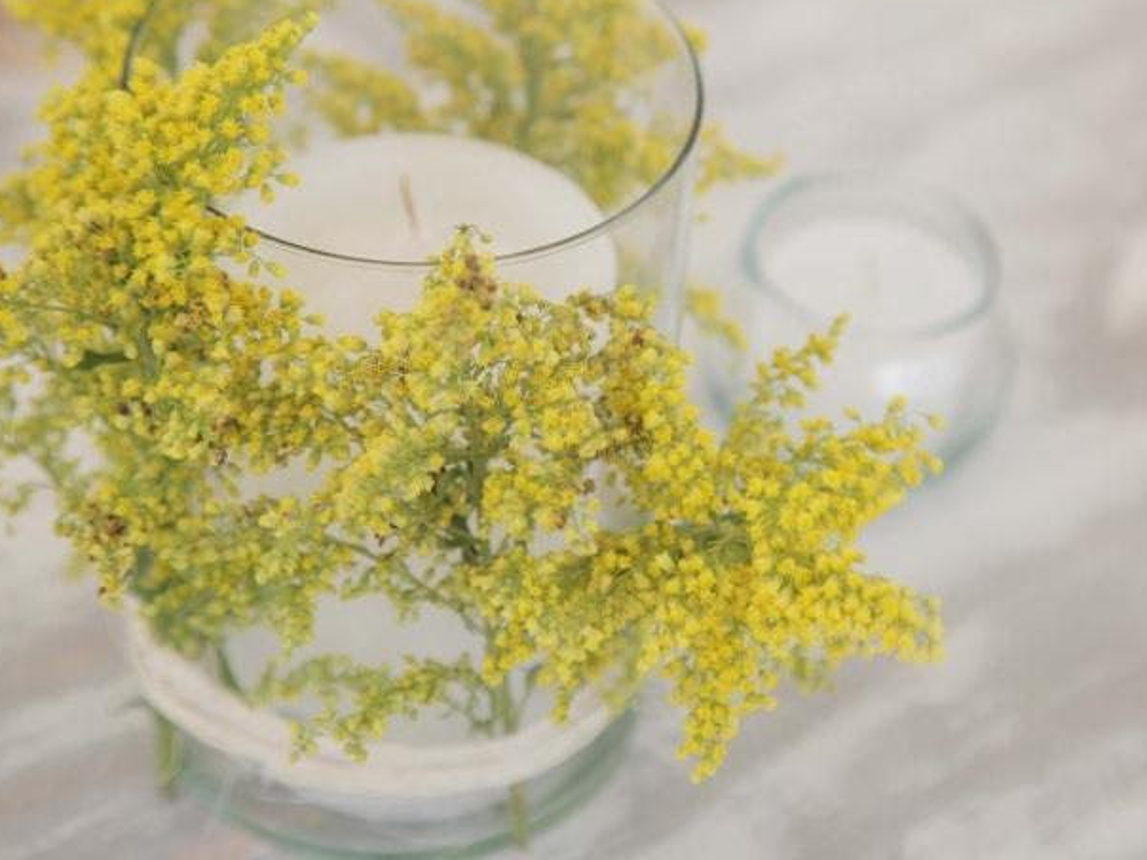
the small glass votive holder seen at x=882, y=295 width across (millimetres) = 66
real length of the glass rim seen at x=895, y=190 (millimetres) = 57
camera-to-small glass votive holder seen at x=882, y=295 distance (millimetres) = 551
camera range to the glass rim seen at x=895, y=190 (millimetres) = 569
